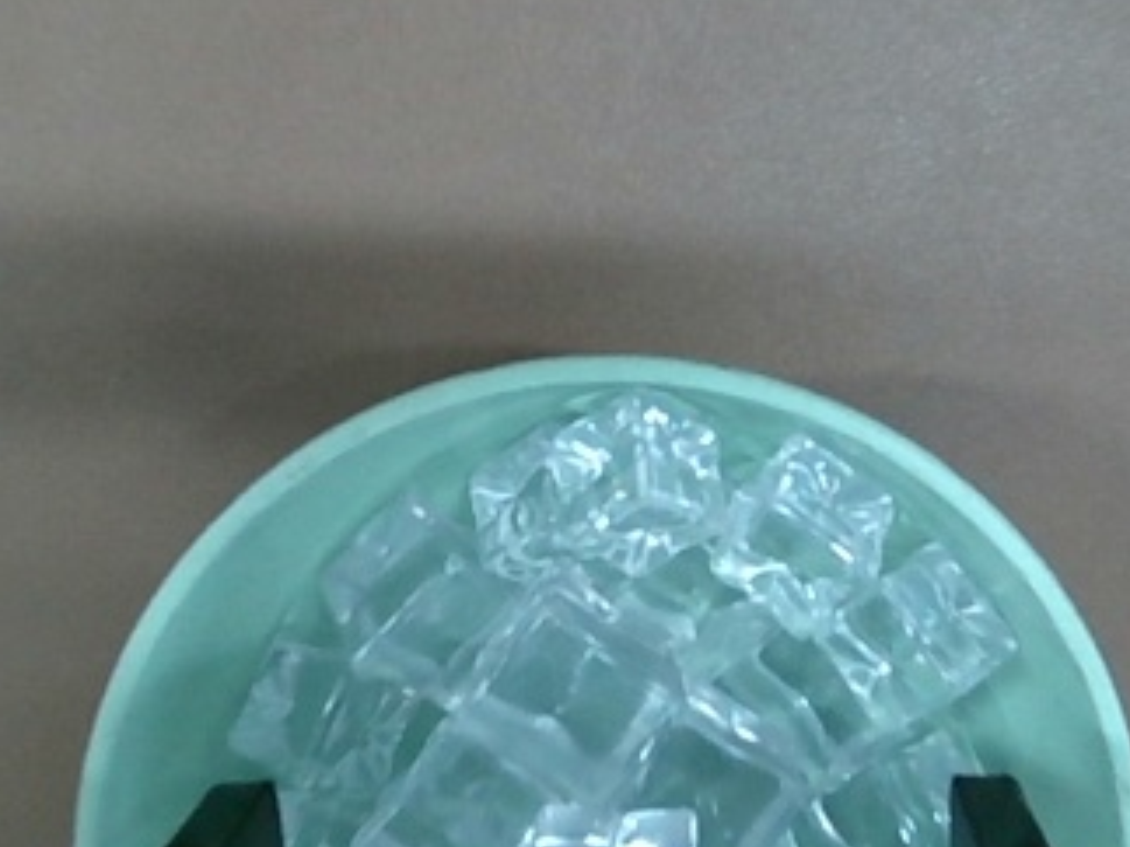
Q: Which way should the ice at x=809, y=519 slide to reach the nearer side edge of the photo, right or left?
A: right
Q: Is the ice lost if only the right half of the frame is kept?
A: no
